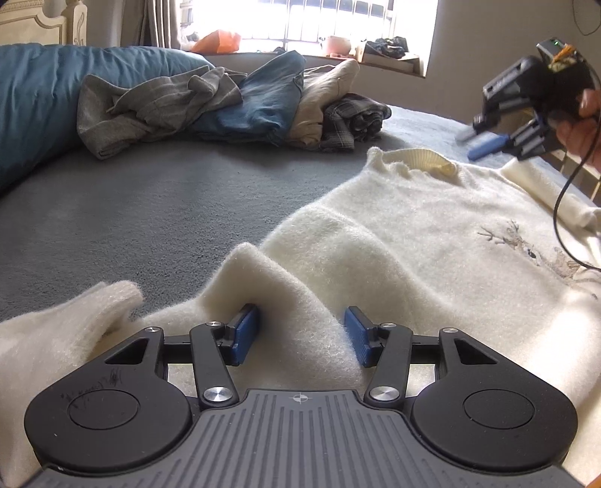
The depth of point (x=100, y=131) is 0.313 metres.
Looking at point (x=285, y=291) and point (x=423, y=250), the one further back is point (x=423, y=250).
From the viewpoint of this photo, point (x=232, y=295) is 0.144 metres away.
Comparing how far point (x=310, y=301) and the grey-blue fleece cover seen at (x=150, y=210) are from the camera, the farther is the grey-blue fleece cover seen at (x=150, y=210).
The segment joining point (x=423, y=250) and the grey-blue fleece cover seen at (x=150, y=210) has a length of 0.244 metres.
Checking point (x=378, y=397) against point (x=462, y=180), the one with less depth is point (x=378, y=397).
